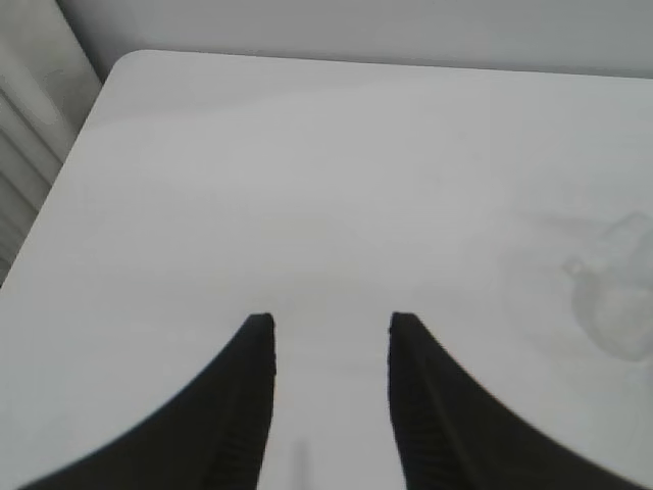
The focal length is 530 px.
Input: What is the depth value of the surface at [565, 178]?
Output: 436 mm.
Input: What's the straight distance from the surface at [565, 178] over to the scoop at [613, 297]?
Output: 109 mm.
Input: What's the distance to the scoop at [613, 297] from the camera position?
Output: 377 mm.
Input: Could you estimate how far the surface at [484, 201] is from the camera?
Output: 425 mm.
